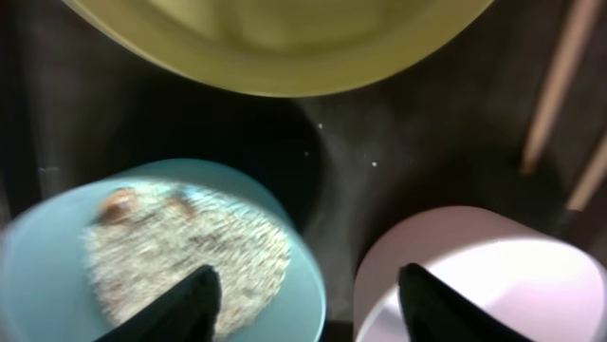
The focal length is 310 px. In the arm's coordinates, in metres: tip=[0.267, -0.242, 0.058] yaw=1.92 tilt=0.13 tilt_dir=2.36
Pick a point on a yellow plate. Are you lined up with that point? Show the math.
Yellow plate: at (270, 47)
Going straight down, the gripper lands at: (289, 192)
Error right in the image ≈ -0.007 m
Error up in the image ≈ 0.065 m
Image right, in the arm's axes = (cos(yaw), sin(yaw)) = (cos(1.92), sin(1.92)) = (-0.342, 0.940)
Image up, in the arm's axes = (-sin(yaw), cos(yaw)) = (-0.940, -0.342)
Move = error right × image right + error up × image up = -0.007 × (-0.342, 0.940) + 0.065 × (-0.940, -0.342) = (-0.059, -0.029) m
New position = tip + move = (0.267, -0.242) + (-0.059, -0.029) = (0.208, -0.271) m
Length of the move = √((-0.059)² + (-0.029)²) = 0.066 m
Lined up (within 0.02 m)? 0.066 ≥ 0.02, so no
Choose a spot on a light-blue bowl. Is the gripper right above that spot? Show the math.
Light-blue bowl: at (51, 310)
Going straight down, the gripper lands at: (289, 192)
Error right in the image ≈ -0.103 m
Error up in the image ≈ -0.037 m
Image right, in the arm's axes = (cos(yaw), sin(yaw)) = (cos(1.92), sin(1.92)) = (-0.342, 0.940)
Image up, in the arm's axes = (-sin(yaw), cos(yaw)) = (-0.940, -0.342)
Move = error right × image right + error up × image up = -0.103 × (-0.342, 0.940) + (-0.037) × (-0.940, -0.342) = (0.070, -0.084) m
New position = tip + move = (0.267, -0.242) + (0.070, -0.084) = (0.337, -0.326) m
Length of the move = √(0.070² + (-0.084)²) = 0.109 m
Lined up (within 0.02 m)? 0.109 ≥ 0.02, so no
